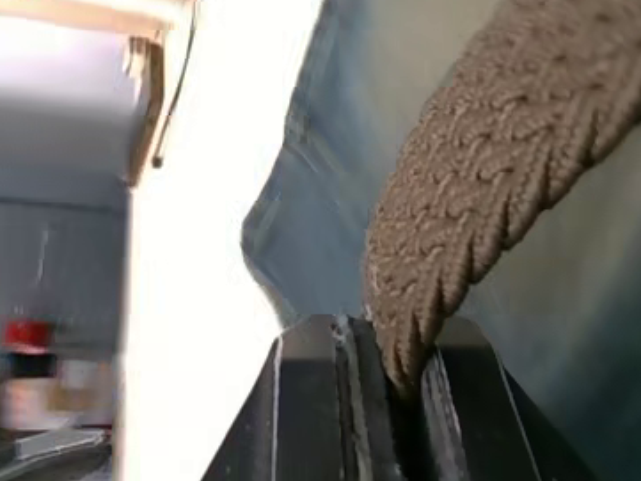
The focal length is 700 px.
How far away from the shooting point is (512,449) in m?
0.061

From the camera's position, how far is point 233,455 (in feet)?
0.211

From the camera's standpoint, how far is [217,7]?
0.511 m

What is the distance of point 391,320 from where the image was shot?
73 millimetres

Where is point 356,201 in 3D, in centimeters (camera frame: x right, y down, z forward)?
(1.4, -1.4, 26.4)

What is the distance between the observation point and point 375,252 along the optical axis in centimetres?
7.9

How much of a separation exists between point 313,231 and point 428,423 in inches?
9.25

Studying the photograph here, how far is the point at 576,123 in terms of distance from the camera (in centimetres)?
6.2

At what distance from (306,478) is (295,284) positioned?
0.249 m

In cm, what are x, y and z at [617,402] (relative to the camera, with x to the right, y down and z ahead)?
(5.5, 3.0, 12.6)

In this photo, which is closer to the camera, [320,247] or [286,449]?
[286,449]

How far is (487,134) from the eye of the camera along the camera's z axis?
0.226 ft

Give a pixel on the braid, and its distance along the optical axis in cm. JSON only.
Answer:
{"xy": [554, 126], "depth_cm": 6.4}

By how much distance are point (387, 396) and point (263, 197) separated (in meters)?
0.304

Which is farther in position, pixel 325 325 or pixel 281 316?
pixel 281 316

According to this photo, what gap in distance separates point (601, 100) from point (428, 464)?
36 mm

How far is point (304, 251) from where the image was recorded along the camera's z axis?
0.996 feet
